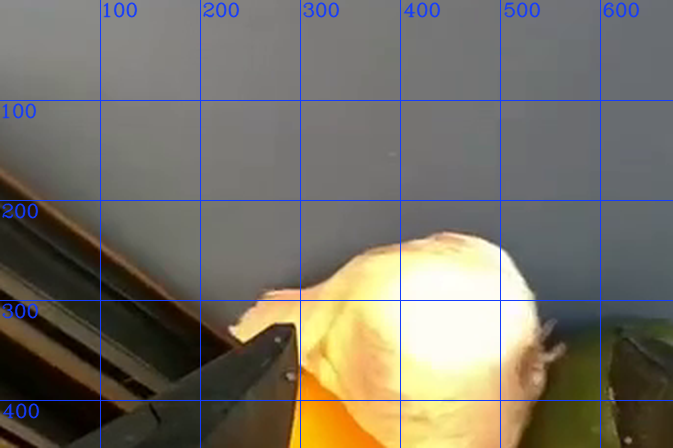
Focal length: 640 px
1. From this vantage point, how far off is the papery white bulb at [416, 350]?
The depth is 114 millimeters.
